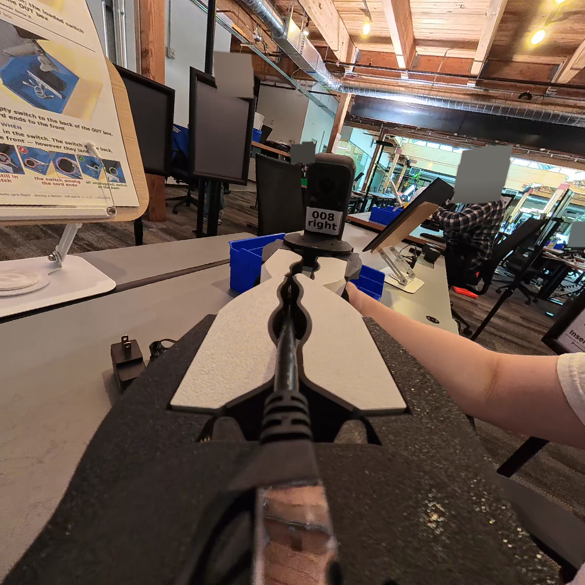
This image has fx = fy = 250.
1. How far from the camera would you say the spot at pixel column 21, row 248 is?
1.768 metres.
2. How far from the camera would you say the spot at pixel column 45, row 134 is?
0.303 metres.
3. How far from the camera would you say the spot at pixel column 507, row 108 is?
4.277 metres.
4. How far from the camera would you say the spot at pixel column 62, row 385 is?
0.260 metres.
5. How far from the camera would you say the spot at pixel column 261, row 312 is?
0.098 metres.
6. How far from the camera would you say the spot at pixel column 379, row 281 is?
0.568 metres.
